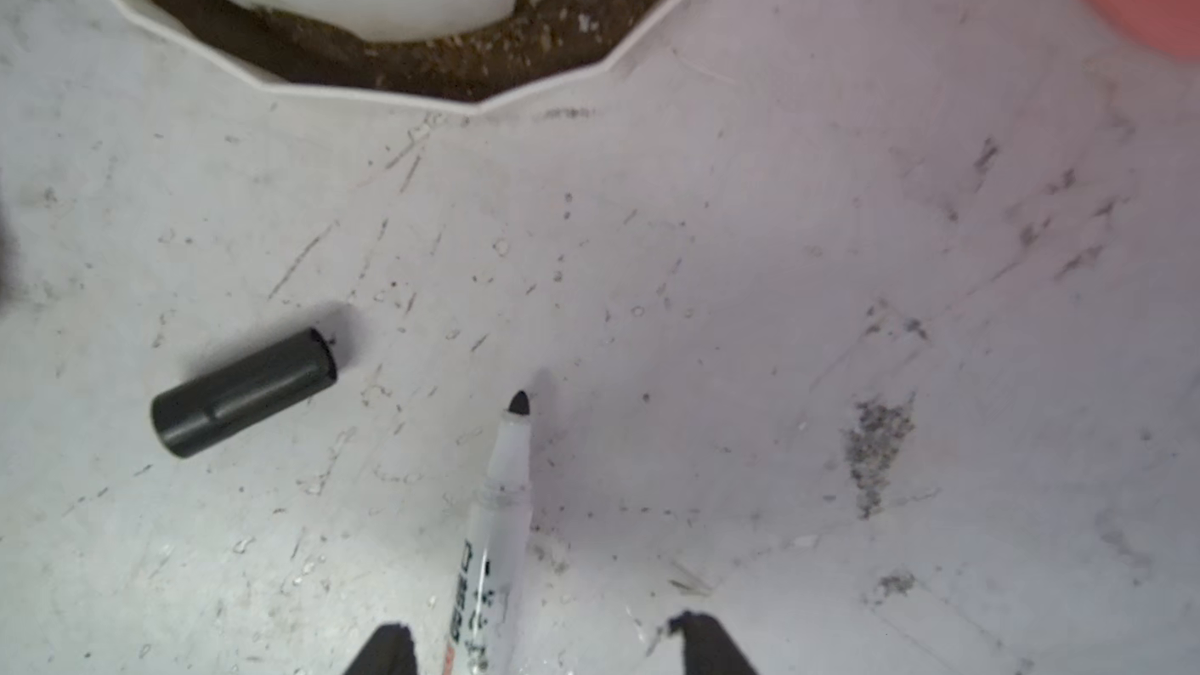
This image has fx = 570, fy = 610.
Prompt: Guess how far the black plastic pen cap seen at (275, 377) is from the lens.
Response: 11.8 cm

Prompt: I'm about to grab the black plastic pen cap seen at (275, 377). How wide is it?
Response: 1.2 cm

